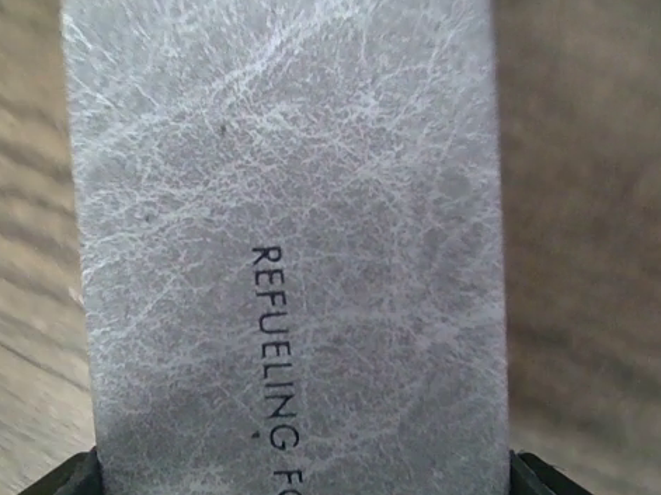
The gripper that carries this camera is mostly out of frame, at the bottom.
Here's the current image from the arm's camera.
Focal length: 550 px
The grey felt-textured case at (285,149) lies roughly 6 centimeters from the fingertips.
